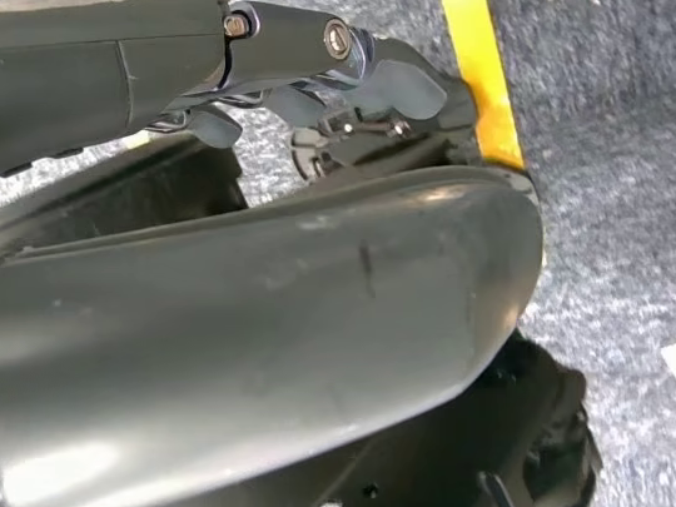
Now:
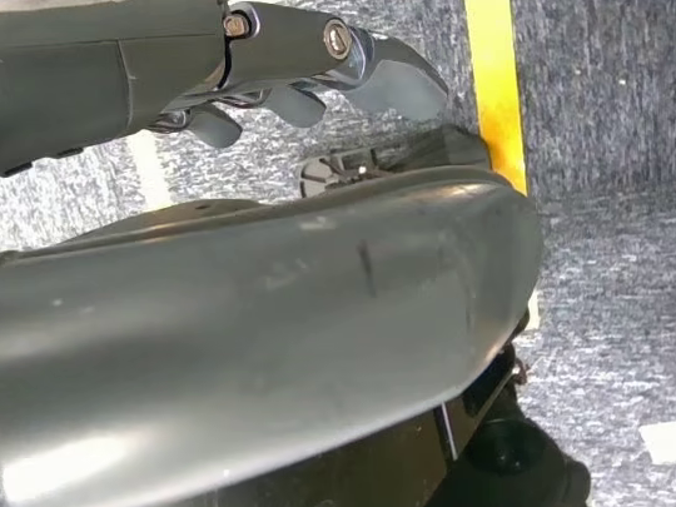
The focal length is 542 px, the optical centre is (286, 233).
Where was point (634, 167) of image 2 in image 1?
[619, 86]
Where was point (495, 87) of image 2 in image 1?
[469, 27]
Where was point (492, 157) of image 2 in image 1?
[475, 97]
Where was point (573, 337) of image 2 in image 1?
[582, 269]
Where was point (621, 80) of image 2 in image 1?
[595, 0]
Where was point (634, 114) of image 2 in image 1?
[612, 32]
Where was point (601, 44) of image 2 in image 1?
out of view
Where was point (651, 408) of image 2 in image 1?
[669, 330]
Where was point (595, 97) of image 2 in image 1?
[570, 21]
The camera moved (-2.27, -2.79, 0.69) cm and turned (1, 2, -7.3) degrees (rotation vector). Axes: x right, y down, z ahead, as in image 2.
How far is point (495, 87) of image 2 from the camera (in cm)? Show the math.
Match in image 1: (469, 27)
Lens distortion: small
Without the rotation = (469, 27) rotated by (-1, -2, 7.3) degrees = (471, 63)
Shift in x = 471 - 495 = -24 px
Pixels from centre = 471 - 286 = 185 px
Depth = (focal length × move right - pixels from centre × move ahead) / shift = (542 × (-2.27) - 185 × 0.69) / (-24) = (-1230.34 - 127.65) / (-24) = -1357.99 / (-24) = 56.6 cm
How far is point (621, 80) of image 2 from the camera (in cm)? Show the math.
Match in image 1: (595, 0)
Lens distortion: small
Without the rotation = (595, 0) rotated by (-1, -2, 7.3) degrees = (594, 54)
Shift in x = 594 - 621 = -27 px
Pixels from centre = 594 - 286 = 308 px
Depth = (focal length × move right - pixels from centre × move ahead) / shift = (542 × (-2.27) - 308 × 0.69) / (-27) = (-1230.34 - 212.52) / (-27) = -1442.86 / (-27) = 53.4 cm
